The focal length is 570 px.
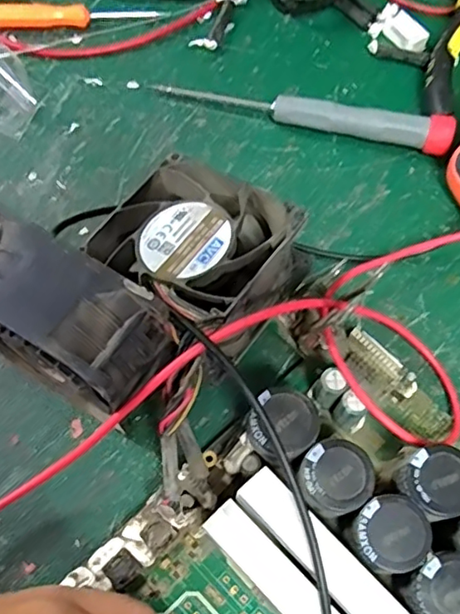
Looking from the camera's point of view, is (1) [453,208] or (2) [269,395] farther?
(1) [453,208]

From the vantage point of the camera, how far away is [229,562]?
23.5 centimetres

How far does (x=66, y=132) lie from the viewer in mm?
342

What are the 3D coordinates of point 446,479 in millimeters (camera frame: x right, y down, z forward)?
(87, 71, 223)

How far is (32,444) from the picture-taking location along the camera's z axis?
0.855ft

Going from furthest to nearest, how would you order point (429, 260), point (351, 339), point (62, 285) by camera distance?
point (429, 260)
point (351, 339)
point (62, 285)

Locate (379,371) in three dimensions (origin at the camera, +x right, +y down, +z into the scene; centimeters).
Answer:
(7.3, 3.3, 27.6)

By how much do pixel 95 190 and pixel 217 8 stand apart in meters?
0.148

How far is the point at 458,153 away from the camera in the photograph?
31.7 cm

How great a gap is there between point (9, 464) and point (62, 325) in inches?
3.78

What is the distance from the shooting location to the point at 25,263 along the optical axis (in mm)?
210

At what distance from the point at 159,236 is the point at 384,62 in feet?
0.678

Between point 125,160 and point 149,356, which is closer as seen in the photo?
point 149,356

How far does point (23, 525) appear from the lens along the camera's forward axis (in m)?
0.243

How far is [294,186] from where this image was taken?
33.2 centimetres

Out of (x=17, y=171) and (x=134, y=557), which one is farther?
(x=17, y=171)

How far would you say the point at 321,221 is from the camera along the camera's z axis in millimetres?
323

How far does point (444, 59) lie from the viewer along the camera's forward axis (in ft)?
1.167

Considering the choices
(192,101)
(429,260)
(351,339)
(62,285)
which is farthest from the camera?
(192,101)

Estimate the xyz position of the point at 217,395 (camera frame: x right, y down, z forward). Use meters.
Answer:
(-0.007, 0.044, 0.273)

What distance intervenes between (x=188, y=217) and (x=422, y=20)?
0.774ft

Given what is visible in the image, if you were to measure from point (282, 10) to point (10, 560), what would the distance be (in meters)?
0.352

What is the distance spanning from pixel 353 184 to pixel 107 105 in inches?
5.89
